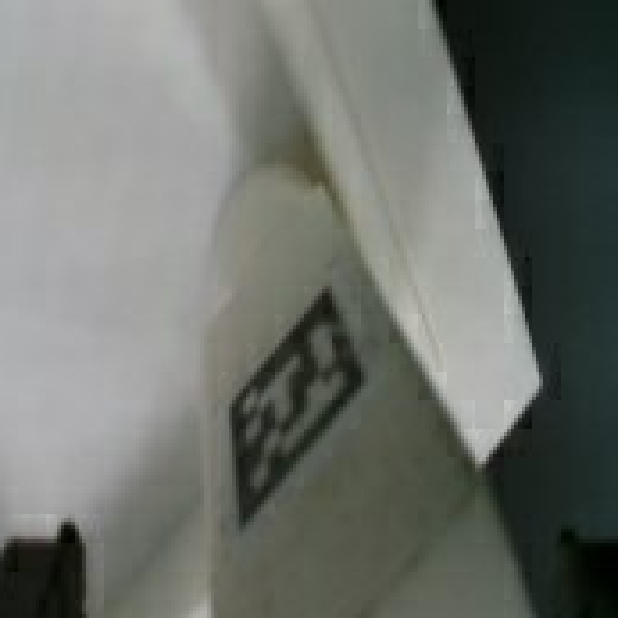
Query: Roughly how much farther back than the surface at 212,344 is the surface at 237,144?
Result: Roughly 1.2 inches.
Query: Estimate depth: the surface at 384,130.
Result: Roughly 4.8 inches.
Query: Work out whether the surface at 337,501 or the surface at 283,283 is the more distant one.
Result: The surface at 283,283.
Query: Can you tell if the surface at 19,505 is more than 10 inches away from the camera? Reply YES or NO.
Result: NO.
Query: From this vantage point, how far off is the surface at 384,33?
Result: Roughly 4.7 inches.
